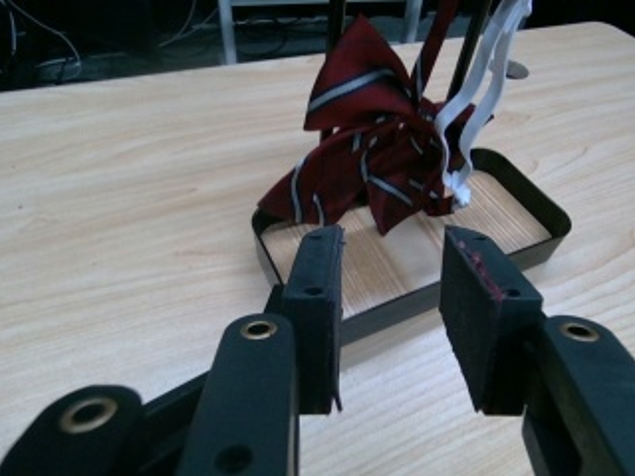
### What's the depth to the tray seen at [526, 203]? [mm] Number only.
309

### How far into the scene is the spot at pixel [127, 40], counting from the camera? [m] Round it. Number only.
1.47

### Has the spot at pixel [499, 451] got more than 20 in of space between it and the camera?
No

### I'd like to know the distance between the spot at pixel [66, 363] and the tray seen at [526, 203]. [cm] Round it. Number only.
31

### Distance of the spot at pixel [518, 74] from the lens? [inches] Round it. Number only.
19

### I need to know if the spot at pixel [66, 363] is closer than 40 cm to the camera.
Yes

